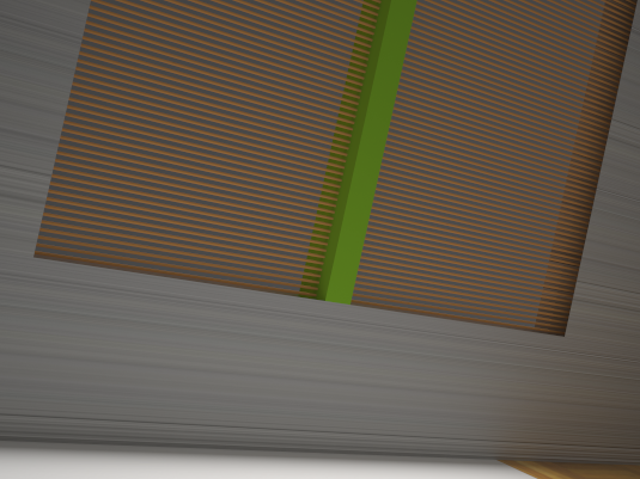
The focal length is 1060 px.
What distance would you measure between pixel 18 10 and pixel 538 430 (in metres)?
3.28

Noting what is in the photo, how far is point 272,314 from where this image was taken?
175 inches

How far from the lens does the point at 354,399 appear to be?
4753mm

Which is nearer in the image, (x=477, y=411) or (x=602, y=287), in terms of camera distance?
(x=477, y=411)

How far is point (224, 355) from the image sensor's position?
436cm

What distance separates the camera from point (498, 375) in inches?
205

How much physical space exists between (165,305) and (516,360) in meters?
1.95

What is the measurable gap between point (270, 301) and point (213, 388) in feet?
1.38

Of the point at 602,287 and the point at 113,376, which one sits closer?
the point at 113,376

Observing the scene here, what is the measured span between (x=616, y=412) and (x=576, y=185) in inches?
52.0

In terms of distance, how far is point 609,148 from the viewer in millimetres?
5424

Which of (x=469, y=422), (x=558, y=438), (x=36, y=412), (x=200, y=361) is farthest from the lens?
(x=558, y=438)

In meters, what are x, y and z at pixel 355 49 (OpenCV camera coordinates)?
(0.16, -0.83, 4.58)

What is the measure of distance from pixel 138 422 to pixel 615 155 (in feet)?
9.27

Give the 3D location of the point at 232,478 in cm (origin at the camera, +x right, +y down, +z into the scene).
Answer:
(-32, 89, 401)

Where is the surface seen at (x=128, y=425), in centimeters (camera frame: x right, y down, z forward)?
(-73, 72, 418)

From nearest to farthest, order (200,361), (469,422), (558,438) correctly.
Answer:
(200,361)
(469,422)
(558,438)

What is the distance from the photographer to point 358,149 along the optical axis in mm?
4571

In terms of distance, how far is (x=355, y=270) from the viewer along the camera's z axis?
466 centimetres

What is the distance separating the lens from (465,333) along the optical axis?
199 inches

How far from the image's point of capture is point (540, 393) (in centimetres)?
539

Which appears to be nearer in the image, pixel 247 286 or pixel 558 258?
pixel 247 286

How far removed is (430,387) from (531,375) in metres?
0.67
